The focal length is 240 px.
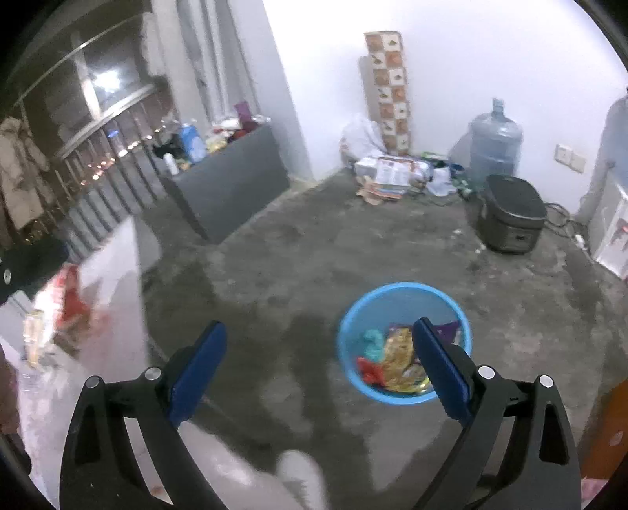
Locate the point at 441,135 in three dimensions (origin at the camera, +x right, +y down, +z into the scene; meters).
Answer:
(0.687, -0.717, 1.128)

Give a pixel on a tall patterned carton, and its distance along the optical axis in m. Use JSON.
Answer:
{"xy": [389, 90], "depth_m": 1.023}

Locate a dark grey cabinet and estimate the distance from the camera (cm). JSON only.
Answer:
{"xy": [232, 188], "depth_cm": 107.2}

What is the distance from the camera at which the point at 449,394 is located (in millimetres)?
69

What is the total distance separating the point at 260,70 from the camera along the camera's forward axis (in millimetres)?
974

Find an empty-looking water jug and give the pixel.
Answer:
(495, 143)

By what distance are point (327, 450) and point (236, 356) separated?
0.390 m

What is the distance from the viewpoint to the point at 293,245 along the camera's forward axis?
0.981m

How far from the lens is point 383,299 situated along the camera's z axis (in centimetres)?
49.2

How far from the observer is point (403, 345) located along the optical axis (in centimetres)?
48.3

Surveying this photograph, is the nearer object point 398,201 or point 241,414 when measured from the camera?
point 241,414

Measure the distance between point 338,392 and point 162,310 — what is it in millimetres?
810

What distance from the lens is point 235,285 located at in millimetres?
887

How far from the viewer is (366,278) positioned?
0.788 m

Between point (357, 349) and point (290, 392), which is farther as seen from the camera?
point (290, 392)

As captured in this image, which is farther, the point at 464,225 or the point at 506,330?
the point at 464,225

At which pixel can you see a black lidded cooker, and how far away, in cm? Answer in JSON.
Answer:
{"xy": [510, 216], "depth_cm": 61.5}

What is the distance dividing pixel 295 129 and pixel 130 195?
1.915 meters

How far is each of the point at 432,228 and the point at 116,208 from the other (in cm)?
269.8

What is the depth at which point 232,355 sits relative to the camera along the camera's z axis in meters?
0.672

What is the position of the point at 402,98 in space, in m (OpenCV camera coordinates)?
(0.444, -0.894, 1.058)
